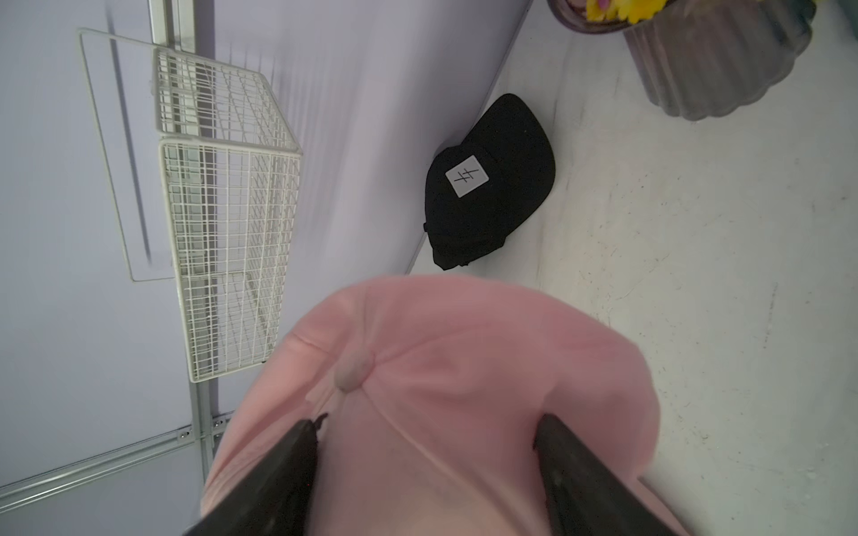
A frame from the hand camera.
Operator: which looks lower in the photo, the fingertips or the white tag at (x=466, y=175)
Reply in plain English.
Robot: In the photo, the fingertips appear lower than the white tag at (x=466, y=175).
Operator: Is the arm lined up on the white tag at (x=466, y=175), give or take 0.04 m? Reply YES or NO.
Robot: NO
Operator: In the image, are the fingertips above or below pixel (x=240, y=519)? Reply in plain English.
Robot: In the image, the fingertips are above pixel (x=240, y=519).
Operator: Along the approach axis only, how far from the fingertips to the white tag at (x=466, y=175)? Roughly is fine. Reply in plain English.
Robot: In the pointing direction, the distance still to close between the jaws and the white tag at (x=466, y=175) is 39 cm.
